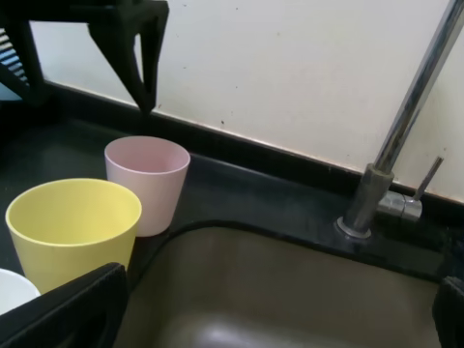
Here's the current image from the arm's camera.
Question: Zoomed in at the bottom of this image and scrolling up, which of the pink cup or the faucet comes into view first? Return JSON.
Answer: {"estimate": "the pink cup"}

Question: After rotating the frame by 180°, which direction from the faucet, left or right, would you look to find the pink cup? Return JSON.
Answer: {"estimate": "right"}

Question: If the gripper shifted slightly right, as seen from its camera, would its distance to the faucet become larger or smaller? Return JSON.
Answer: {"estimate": "smaller"}

Question: Would the pink cup sit on the right once the photo is rotated through 180 degrees? Return JSON.
Answer: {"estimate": "yes"}

